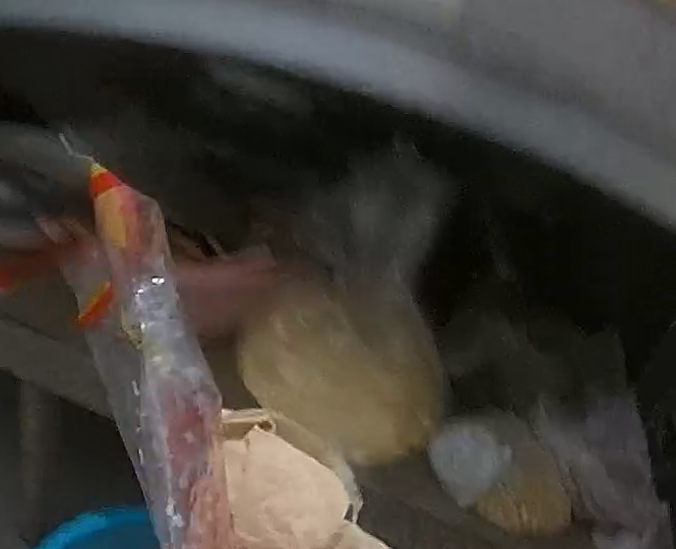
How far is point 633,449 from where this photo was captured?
1.687ft

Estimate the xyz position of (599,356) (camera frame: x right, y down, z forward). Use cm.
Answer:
(28.5, 7.0, 63.1)

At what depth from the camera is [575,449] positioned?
52.1 cm

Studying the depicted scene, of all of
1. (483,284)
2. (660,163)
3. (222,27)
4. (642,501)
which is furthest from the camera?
(483,284)

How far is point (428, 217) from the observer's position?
0.552m

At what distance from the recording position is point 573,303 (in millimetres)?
728

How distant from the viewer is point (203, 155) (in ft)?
2.404

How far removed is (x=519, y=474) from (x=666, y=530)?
0.164 meters

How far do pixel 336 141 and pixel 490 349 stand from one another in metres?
0.338

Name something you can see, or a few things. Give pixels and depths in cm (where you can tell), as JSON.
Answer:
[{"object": "grey counter", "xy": [165, 0], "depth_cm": 34.4}, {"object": "clear plastic wrapper", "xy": [154, 366]}]

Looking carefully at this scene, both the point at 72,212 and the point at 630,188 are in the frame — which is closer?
the point at 630,188

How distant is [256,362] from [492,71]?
331 mm

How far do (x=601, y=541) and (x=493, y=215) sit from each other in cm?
41.3

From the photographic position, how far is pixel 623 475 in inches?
19.86

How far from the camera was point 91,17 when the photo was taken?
1.193 feet

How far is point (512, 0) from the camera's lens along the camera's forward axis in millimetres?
281

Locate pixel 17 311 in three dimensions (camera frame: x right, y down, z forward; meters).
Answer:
(-0.305, 0.027, 0.545)

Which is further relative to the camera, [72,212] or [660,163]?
[72,212]
